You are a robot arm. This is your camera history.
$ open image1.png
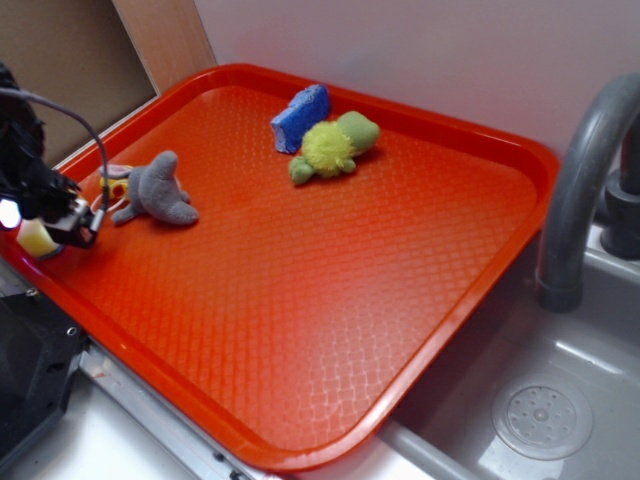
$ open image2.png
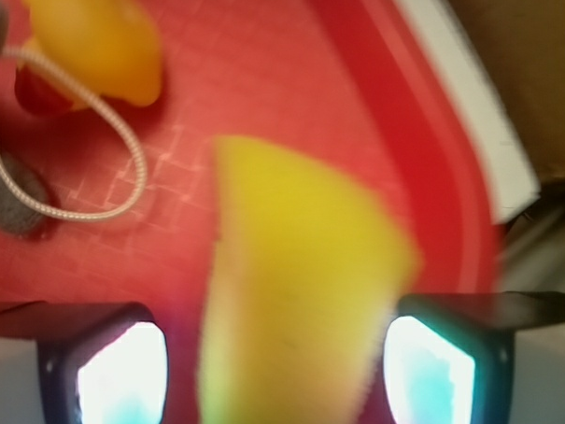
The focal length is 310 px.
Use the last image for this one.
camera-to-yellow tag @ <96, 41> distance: 5.5 cm.
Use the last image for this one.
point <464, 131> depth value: 8.8 cm.
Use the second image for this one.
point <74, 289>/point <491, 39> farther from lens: Point <491, 39>.
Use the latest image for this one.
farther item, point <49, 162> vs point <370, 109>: Point <370, 109>.
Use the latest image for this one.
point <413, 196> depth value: 9.5 cm.
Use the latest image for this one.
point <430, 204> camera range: 9.2 cm.
